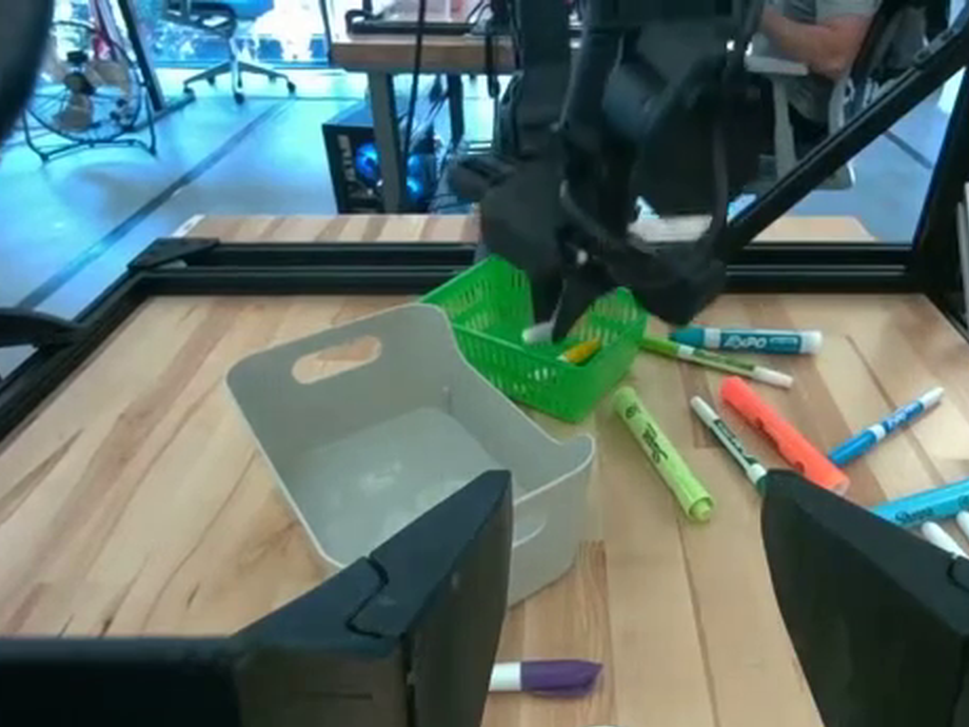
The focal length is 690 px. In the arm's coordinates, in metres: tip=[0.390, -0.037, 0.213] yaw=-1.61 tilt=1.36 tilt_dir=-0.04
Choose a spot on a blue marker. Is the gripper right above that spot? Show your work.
Blue marker: at (849, 452)
Going straight down, the gripper lands: below the image
Gap right in the image ≈ 0.158 m
Gap up in the image ≈ 0.269 m
Image right, in the arm's axes = (cos(yaw), sin(yaw)) = (cos(-1.61), sin(-1.61)) = (-0.039, -0.999)
Image up, in the arm's axes = (-sin(yaw), cos(yaw)) = (0.999, -0.039)
Move = gap right * image right + gap up * image up = 0.158 * (-0.039, -0.999) + 0.269 * (0.999, -0.039) = (0.263, -0.168) m
New position = tip + move = (0.390, -0.037) + (0.263, -0.168) = (0.653, -0.205) m
Length of the move = sqrt(0.263^2 + (-0.168)^2) = 0.312 m
Lined up (within 0.02 m)? 0.312 >= 0.02, so no
